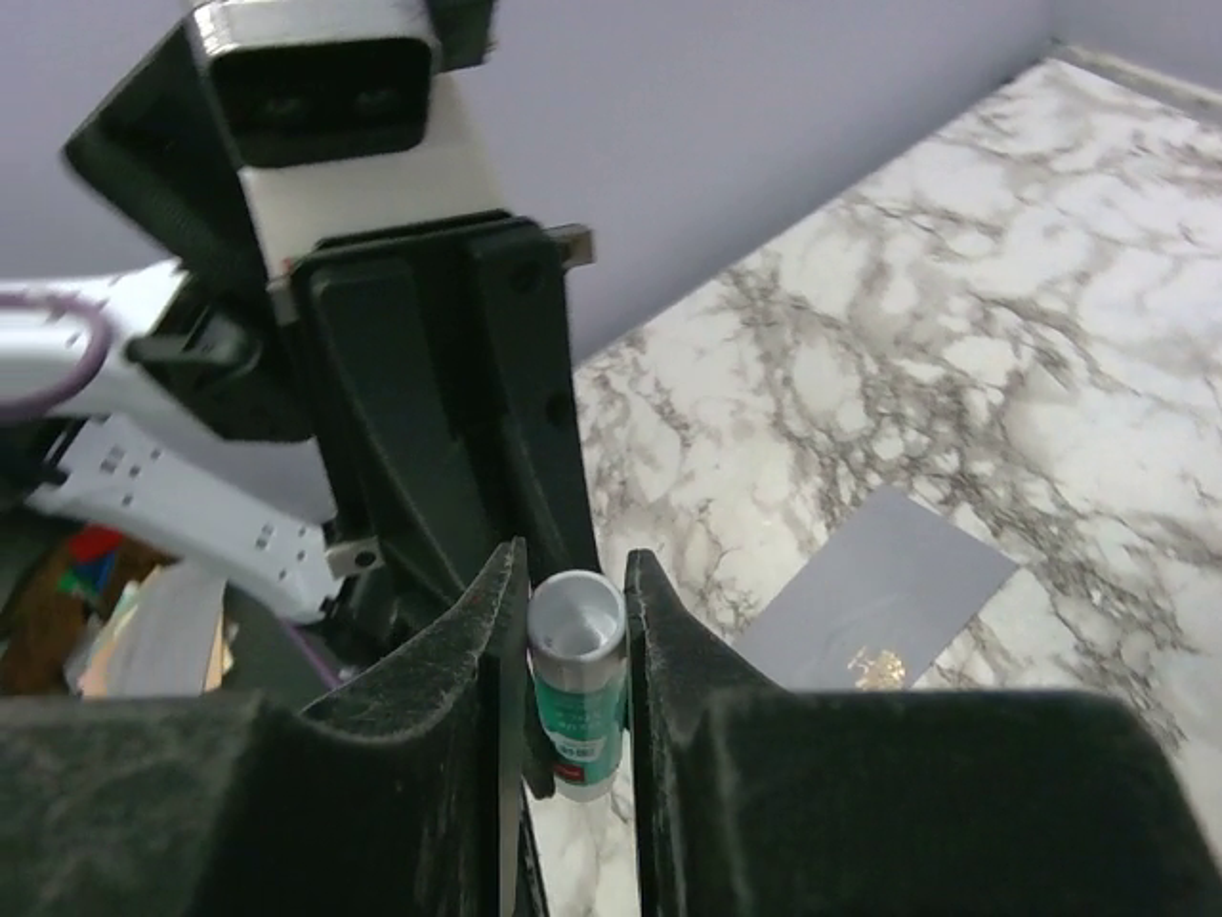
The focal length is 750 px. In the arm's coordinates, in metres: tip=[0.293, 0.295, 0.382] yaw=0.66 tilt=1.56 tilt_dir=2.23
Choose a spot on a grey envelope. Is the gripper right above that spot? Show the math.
Grey envelope: pixel (898, 581)
Spot straight below the gripper: (931, 880)
Offset right in the image ≈ 0.026 m (measured in the arm's xy plane; from this camera angle, the point appears left of the landing spot)
Offset up in the image ≈ 0.177 m
Image right, in the arm's axes = (cos(yaw), sin(yaw)) = (cos(0.66), sin(0.66)) = (0.790, 0.613)
Image up, in the arm's axes = (-sin(yaw), cos(yaw)) = (-0.613, 0.790)
Move = offset right × image right + offset up × image up = 0.026 × (0.790, 0.613) + 0.177 × (-0.613, 0.790) = (-0.088, 0.156) m
Goal = tip + move = (0.293, 0.295) + (-0.088, 0.156) = (0.205, 0.451) m
Length of the move = √((-0.088)² + 0.156²) = 0.179 m
Lined up (within 0.02 m)? 0.179 ≥ 0.02, so no
